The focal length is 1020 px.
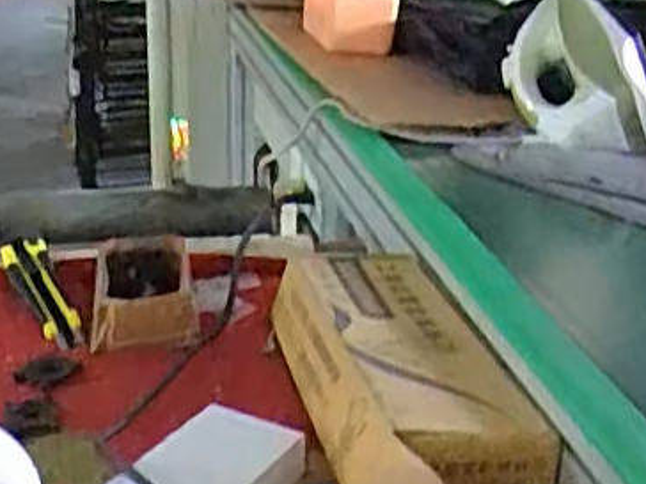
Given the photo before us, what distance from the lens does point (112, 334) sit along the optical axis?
814 mm

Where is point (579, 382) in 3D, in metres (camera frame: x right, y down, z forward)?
(0.183, 0.100, 0.731)

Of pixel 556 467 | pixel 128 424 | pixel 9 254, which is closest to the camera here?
pixel 556 467

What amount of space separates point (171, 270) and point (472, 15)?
720 millimetres

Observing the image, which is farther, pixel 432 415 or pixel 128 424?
pixel 128 424

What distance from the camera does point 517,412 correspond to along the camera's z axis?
0.633 meters

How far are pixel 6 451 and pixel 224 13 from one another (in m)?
1.874

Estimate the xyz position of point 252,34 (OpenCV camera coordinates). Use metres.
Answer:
(-0.146, -0.431, 2.131)

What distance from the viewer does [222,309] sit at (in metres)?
0.900

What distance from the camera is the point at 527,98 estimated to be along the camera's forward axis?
126.1 cm

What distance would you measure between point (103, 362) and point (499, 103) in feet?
2.268

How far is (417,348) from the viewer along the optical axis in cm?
72.2

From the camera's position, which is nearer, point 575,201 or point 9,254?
point 9,254

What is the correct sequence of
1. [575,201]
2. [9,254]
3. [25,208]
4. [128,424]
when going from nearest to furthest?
[128,424], [9,254], [575,201], [25,208]

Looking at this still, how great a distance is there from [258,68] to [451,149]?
1.120 metres

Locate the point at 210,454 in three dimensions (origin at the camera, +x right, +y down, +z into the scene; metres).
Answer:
(-0.069, 0.131, 0.626)

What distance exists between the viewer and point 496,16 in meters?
1.386

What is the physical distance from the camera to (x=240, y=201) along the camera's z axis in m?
1.185

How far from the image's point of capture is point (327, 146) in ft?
4.270

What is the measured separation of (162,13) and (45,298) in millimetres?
1999

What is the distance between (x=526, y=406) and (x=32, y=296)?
44.4 cm

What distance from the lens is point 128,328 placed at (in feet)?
2.673

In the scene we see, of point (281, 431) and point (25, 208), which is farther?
point (25, 208)
